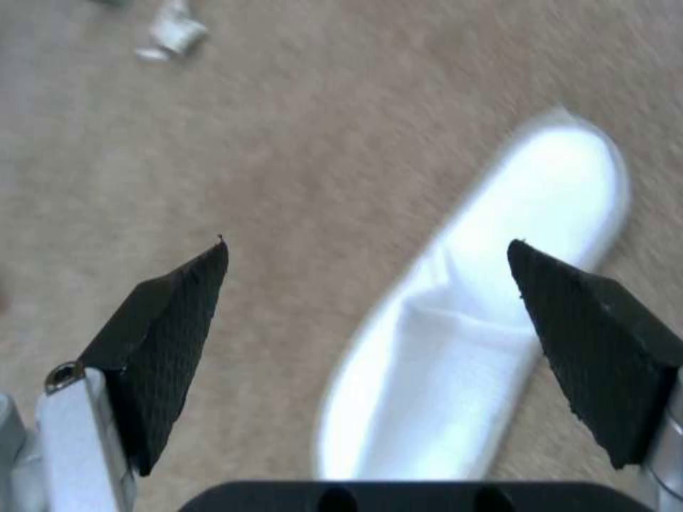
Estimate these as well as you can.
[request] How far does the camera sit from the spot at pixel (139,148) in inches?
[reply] 16.9 in
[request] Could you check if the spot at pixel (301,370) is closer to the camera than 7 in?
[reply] No
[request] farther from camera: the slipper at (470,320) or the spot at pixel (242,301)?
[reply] The spot at pixel (242,301)
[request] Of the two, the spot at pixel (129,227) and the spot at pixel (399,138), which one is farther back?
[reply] The spot at pixel (129,227)
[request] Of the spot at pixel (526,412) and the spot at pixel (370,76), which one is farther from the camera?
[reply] The spot at pixel (370,76)
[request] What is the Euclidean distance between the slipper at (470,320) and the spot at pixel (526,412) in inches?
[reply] 2.3 in
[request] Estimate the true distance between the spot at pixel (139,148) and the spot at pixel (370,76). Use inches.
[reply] 11.8 in
